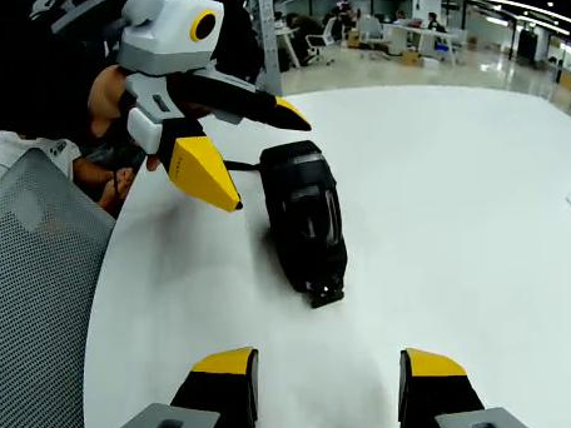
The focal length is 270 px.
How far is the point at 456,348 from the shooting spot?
0.443 feet

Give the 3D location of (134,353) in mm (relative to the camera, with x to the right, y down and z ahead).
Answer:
(-128, 109, 169)

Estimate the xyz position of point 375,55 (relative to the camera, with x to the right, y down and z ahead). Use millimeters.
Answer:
(1355, -2628, 3615)

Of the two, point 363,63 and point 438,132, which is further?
point 363,63

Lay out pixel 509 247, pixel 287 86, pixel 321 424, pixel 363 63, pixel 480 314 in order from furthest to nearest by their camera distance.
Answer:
pixel 363 63
pixel 287 86
pixel 509 247
pixel 480 314
pixel 321 424

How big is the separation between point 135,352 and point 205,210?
161 mm

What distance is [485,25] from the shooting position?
124.21 inches

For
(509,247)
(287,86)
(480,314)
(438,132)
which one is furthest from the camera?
(287,86)

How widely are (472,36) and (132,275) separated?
6.153m

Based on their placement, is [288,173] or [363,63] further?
[363,63]

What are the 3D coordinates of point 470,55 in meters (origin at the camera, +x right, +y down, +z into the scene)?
(3.302, -3.082, 3.429)

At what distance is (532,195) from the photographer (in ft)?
0.725

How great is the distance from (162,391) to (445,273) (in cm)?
23.6

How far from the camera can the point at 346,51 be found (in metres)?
3.790

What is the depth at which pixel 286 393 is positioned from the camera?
5.48 inches

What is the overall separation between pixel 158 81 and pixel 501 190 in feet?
1.176

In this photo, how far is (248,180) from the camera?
307 millimetres

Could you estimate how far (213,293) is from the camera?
0.665ft

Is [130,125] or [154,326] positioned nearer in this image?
[130,125]

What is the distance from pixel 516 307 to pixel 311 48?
3959 mm

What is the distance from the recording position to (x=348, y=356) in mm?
151

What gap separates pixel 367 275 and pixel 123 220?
29.4 centimetres

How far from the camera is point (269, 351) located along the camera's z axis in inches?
6.38
